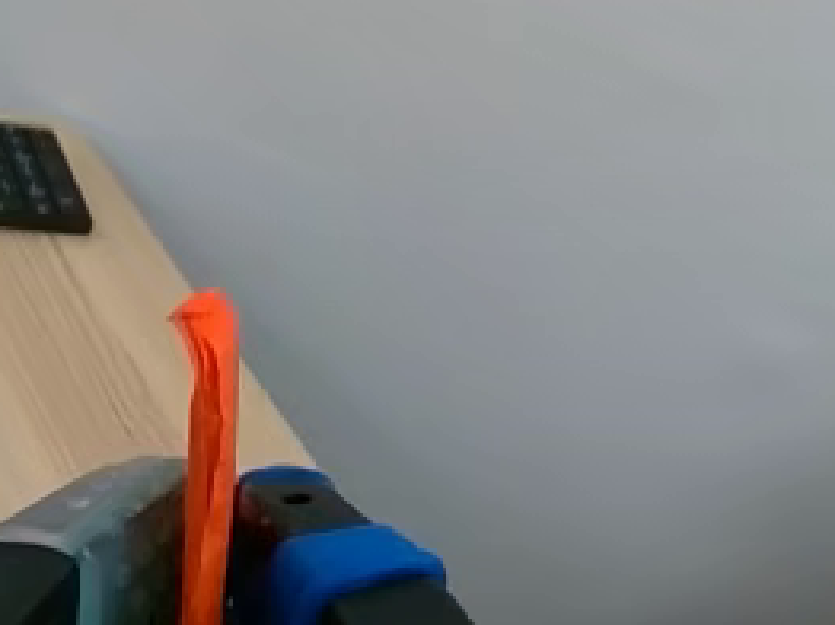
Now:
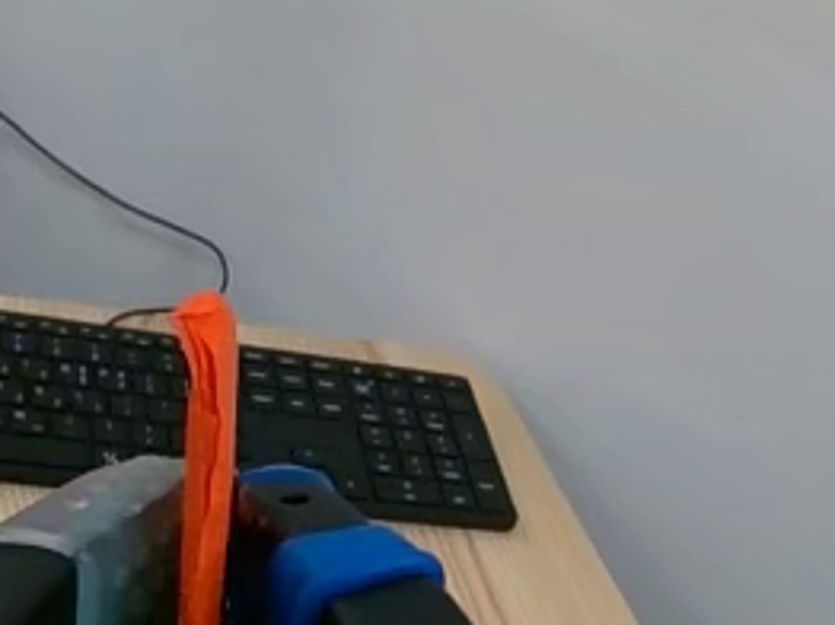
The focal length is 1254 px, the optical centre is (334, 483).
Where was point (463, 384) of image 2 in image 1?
[48, 133]
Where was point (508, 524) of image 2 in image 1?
[85, 227]
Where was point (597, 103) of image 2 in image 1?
out of view
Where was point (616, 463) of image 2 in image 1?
[190, 198]
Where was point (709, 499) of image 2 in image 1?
[265, 218]
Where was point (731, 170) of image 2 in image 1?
out of view
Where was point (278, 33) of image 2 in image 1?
out of view
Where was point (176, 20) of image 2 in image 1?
out of view
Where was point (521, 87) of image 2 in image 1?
out of view
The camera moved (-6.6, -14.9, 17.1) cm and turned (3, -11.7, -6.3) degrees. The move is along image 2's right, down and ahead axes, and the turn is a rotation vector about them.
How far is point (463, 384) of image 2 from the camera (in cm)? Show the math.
In image 1: (48, 133)
Lens distortion: small
With the camera's turn undone = (48, 133) rotated by (-3, 11.7, 6.3) degrees = (345, 195)
Disparity in y = 195 − 384 = -189 px
Pixels from centre = 195 − 483 = -288 px
Depth = (focal length × move down − pixels from centre × move ahead) ÷ disparity = (1254 × (-14.9) − (-288) × 17.1) ÷ (-189) = (-18684.6 − (-4924.8)) ÷ (-189) = -13759.8 ÷ (-189) = 72.8 cm
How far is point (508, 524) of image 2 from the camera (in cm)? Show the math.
In image 1: (85, 227)
Lens distortion: small
With the camera's turn undone = (85, 227) rotated by (-3, 11.7, 6.3) degrees = (370, 287)
Disparity in y = 287 − 524 = -237 px
Pixels from centre = 287 − 483 = -196 px
Depth = (focal length × move down − pixels from centre × move ahead) ÷ disparity = (1254 × (-14.9) − (-196) × 17.1) ÷ (-237) = (-18684.6 − (-3351.6)) ÷ (-237) = -15333 ÷ (-237) = 64.7 cm
